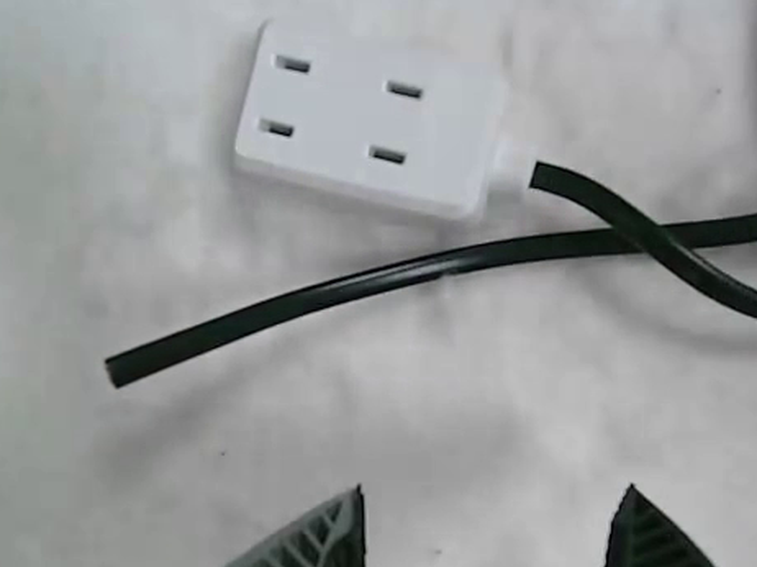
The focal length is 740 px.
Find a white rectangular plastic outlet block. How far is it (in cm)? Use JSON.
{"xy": [369, 122], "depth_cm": 13.4}
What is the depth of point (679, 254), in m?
0.14
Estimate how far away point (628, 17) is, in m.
0.15
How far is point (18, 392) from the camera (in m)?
0.17
